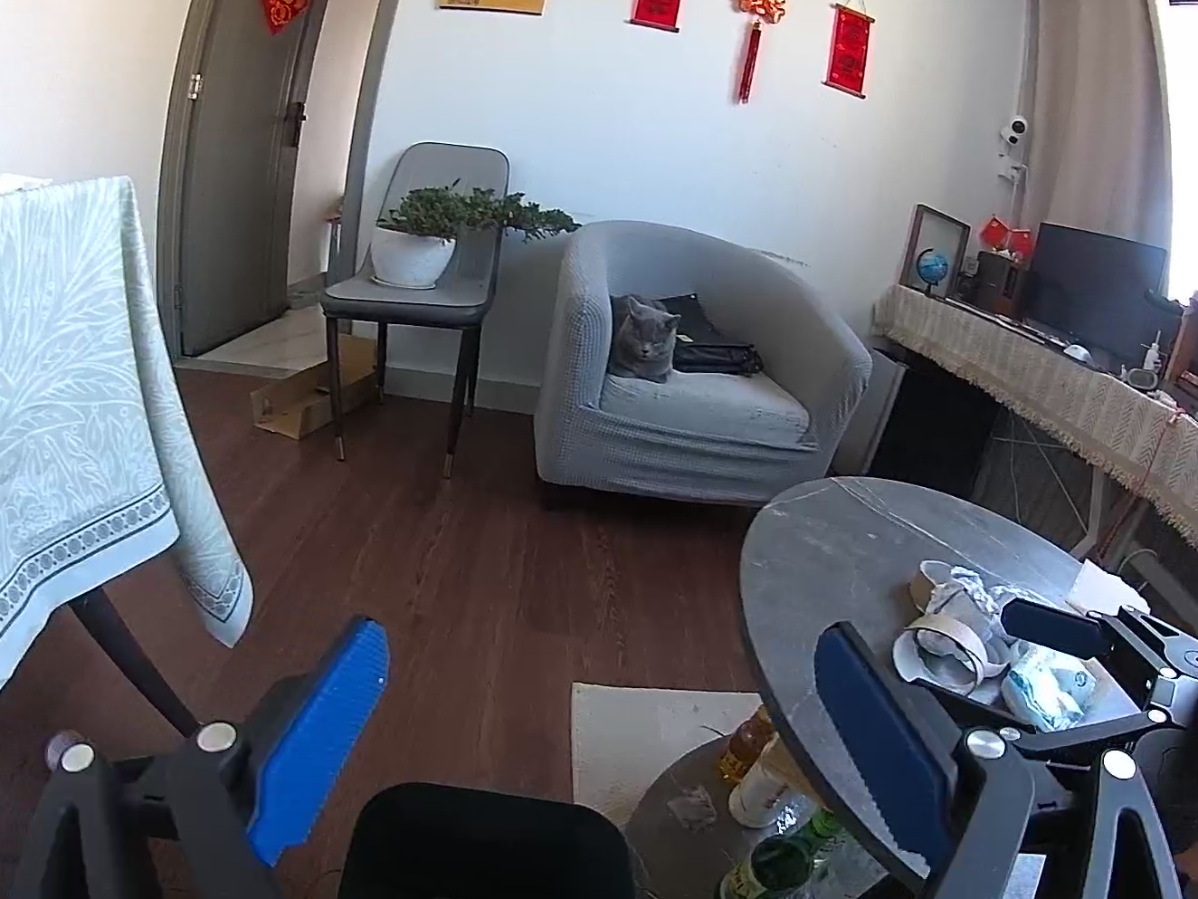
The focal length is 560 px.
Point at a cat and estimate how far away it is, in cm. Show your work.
Position in the image: (644, 332)
Opposite edges: (635, 378), (647, 300)
Apparent span = √((647 - 635)² + (378 - 300)²) = 79 px
Real span ≈ 16.2 cm
Depth = focal length × real span / apparent span = 560 × 16.2 / 79 = 114.8 cm
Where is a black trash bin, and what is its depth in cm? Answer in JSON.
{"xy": [438, 859], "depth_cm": 45.3}
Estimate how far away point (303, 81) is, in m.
1.88
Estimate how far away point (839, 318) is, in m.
1.23
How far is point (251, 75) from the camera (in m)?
1.53
